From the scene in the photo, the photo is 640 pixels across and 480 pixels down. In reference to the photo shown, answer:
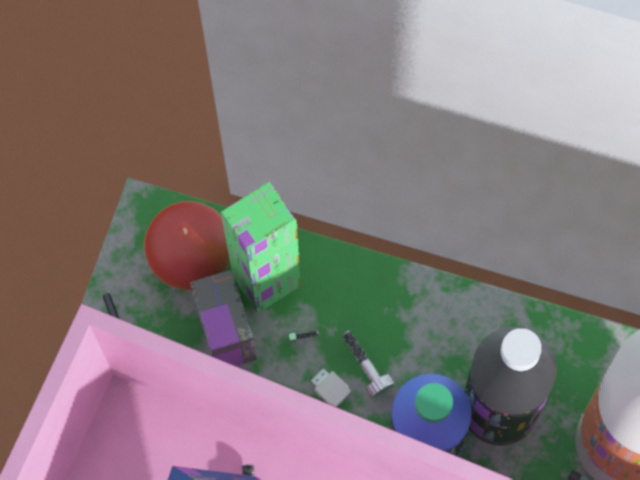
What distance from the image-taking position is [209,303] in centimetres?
161.9

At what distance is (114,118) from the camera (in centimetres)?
245.7

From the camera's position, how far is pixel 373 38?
182.5 cm

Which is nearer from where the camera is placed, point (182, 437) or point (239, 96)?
point (182, 437)

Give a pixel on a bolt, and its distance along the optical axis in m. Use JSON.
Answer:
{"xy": [368, 368], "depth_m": 1.665}

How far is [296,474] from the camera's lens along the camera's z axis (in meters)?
1.651

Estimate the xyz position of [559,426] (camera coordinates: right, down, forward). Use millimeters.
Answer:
(210, 163, 1664)

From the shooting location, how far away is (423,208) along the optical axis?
224.6cm

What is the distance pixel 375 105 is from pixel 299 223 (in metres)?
0.449

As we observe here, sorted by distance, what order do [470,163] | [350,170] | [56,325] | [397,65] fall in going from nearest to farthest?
[397,65] < [470,163] < [350,170] < [56,325]

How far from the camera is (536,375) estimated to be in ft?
4.915

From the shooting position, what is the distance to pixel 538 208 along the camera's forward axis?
2.125 meters

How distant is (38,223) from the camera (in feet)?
7.921

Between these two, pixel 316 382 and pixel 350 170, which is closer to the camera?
pixel 316 382

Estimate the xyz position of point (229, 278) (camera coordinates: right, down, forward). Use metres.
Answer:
(-0.077, 0.033, 1.626)

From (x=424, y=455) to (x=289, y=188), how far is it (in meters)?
0.884

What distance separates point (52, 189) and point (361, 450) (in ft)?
3.246

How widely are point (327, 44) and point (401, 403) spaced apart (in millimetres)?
452
